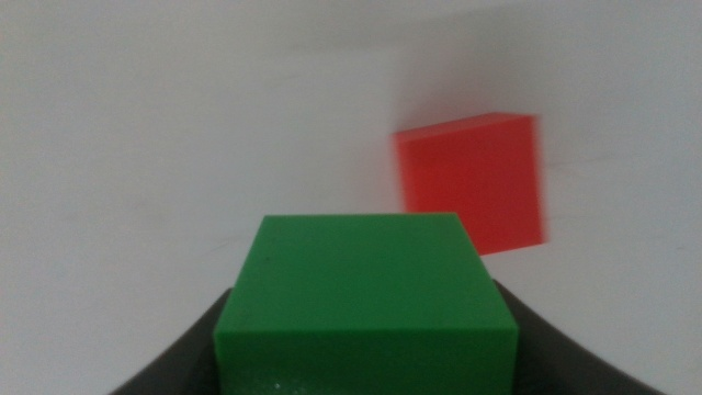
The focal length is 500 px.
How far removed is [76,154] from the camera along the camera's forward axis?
229mm

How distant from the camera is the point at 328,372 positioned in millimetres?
90

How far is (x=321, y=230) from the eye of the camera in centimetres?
13.8

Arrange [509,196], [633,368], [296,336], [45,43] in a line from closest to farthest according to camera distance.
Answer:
[296,336]
[509,196]
[45,43]
[633,368]

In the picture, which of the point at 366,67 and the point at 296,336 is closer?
the point at 296,336

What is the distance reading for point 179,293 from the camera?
0.241 meters

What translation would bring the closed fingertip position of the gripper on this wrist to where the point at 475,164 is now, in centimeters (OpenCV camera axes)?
(4.0, -4.2, 6.3)

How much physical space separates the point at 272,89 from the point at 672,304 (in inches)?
8.73

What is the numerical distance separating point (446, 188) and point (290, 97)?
3.49 inches

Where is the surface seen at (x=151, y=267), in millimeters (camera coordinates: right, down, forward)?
(-98, 32, 239)

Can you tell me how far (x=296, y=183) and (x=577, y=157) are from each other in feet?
0.436

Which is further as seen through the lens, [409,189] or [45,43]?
[45,43]

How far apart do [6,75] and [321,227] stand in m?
0.180

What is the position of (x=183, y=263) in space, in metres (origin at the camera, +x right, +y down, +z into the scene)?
(-0.083, 0.031, 0.239)

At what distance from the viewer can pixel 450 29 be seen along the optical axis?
22.5 cm

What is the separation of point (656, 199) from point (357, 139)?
14.6cm

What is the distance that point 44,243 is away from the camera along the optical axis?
236mm

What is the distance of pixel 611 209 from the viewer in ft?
0.785

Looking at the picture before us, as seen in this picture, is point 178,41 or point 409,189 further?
point 178,41

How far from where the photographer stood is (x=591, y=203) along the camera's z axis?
23.9cm

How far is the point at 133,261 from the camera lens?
0.238 m

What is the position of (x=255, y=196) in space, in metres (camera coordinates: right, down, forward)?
(-0.048, -0.001, 0.235)

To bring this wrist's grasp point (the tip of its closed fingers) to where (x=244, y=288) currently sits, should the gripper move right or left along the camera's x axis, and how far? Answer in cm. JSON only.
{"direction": "left", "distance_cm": 2.7}

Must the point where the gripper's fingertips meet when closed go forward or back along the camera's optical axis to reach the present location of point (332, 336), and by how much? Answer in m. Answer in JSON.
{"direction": "back", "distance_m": 0.030}

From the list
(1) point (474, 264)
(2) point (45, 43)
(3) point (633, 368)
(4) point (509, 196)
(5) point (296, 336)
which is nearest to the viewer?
(5) point (296, 336)

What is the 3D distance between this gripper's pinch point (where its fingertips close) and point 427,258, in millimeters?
20

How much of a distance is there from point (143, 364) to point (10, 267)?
3.07 inches
